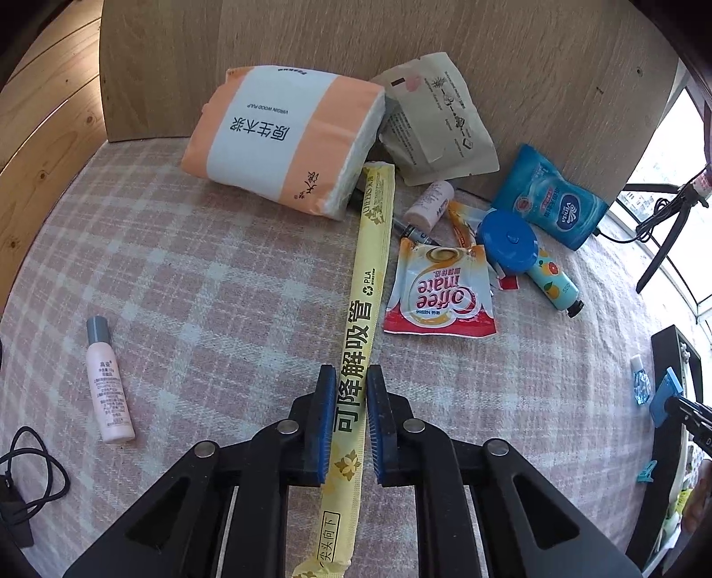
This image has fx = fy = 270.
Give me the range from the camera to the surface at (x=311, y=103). 116 mm
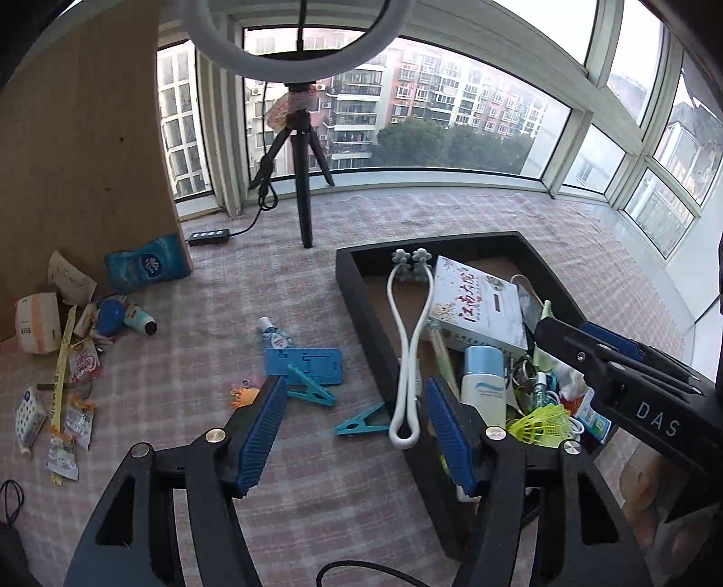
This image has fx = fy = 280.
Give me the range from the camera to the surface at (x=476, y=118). 470 mm
